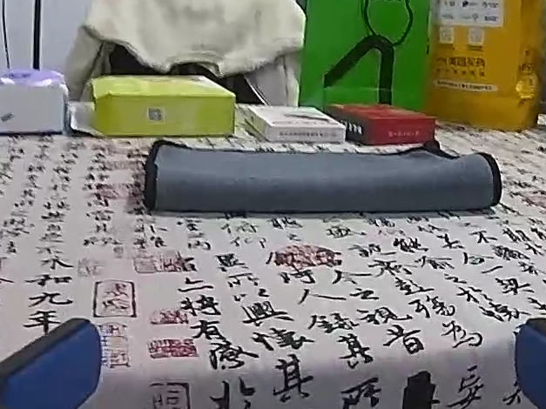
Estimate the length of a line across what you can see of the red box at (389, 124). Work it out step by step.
Actual size ~ 12.0 cm
Endpoints: (344, 124), (434, 124)
Apparent size = 434 - 344 = 90 px
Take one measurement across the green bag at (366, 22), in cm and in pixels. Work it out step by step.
Actual size ~ 18.8 cm
Endpoints: (305, 20), (429, 26)
Apparent size = sqrt((429 - 305)**2 + (26 - 20)**2) = 124 px
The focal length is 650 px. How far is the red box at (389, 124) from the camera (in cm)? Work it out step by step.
Depth = focal length * actual size / apparent size = 650 * 12.0 / 90 = 86.7 cm
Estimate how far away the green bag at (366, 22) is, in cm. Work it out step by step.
Depth = focal length * actual size / apparent size = 650 * 18.8 / 124 = 98.5 cm
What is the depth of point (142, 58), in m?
1.632
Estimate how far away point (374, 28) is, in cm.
94.4
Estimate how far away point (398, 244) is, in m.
0.453
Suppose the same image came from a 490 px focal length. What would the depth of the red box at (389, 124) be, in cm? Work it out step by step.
Depth = focal length * actual size / apparent size = 490 * 12.0 / 90 = 65.3 cm
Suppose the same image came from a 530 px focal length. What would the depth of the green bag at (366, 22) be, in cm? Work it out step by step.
Depth = focal length * actual size / apparent size = 530 * 18.8 / 124 = 80.4 cm
